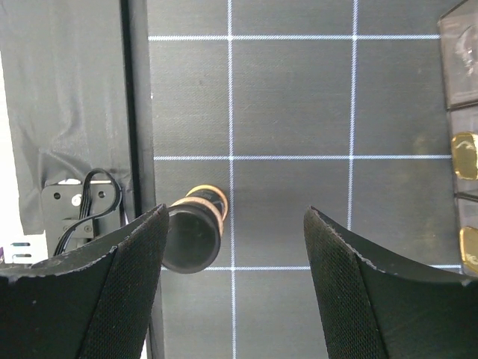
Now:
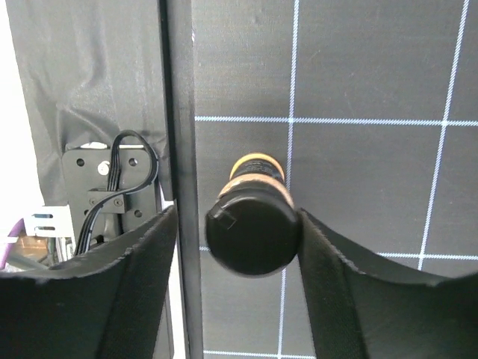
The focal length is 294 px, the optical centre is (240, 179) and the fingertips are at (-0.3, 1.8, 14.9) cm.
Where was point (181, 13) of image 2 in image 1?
[143, 78]
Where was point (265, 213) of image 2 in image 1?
[193, 222]
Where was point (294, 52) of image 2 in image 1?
[230, 106]
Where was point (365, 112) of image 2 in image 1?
[289, 150]
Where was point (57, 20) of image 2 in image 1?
[43, 84]
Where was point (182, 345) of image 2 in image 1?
out of view
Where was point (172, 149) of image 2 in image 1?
[136, 183]
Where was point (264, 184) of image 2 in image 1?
[196, 203]
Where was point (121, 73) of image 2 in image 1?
[94, 123]
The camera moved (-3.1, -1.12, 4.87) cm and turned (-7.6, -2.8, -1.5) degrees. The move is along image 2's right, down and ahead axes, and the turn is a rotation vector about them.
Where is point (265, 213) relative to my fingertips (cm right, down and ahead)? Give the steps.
In image 1: (193, 222)
Lens distortion: small
With the camera's turn undone = (193, 222) rotated by (7.6, 2.8, 1.5) degrees = (207, 182)
Parallax in x = 207 - 265 = -58 px
Pixels from centre = 207 - 240 = -33 px
Depth = (focal length * move right - pixels from centre * move ahead) / parallax = (294 * (-3.1) - (-33) * 4.87) / (-58) = (-911.4 - (-160.71)) / (-58) = -750.69 / (-58) = 12.9 cm
Right of the camera = (x - centre x) * depth / focal length = (265 - 240) * 12.9 / 294 = 1.1 cm
Down from the camera = (y - centre y) * depth / focal length = (213 - 179) * 12.9 / 294 = 1.5 cm
Offset = (right, down, depth) - fingertips = (1.1, 1.5, 12.9) - (-0.3, 1.8, 14.9) = (1.4, -0.3, -2.0) cm
Would the fingertips close on that exact spot? maybe
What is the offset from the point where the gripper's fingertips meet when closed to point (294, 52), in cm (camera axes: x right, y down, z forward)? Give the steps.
In image 1: (230, 106)
Lens distortion: small
With the camera's turn undone = (230, 106) rotated by (7.6, 2.8, 1.5) degrees = (247, 63)
Parallax in x = 247 - 294 = -47 px
Pixels from centre = 247 - 240 = 7 px
Depth = (focal length * move right - pixels from centre * move ahead) / parallax = (294 * (-3.1) - 7 * 4.87) / (-47) = (-911.4 - 34.09) / (-47) = -945.49 / (-47) = 20.1 cm
Right of the camera = (x - centre x) * depth / focal length = (294 - 240) * 20.1 / 294 = 3.7 cm
Down from the camera = (y - centre y) * depth / focal length = (52 - 179) * 20.1 / 294 = -8.7 cm
Offset = (right, down, depth) - fingertips = (3.7, -8.7, 20.1) - (-0.3, 1.8, 14.9) = (4.0, -10.5, 5.2) cm
Would the fingertips close on that exact spot? no
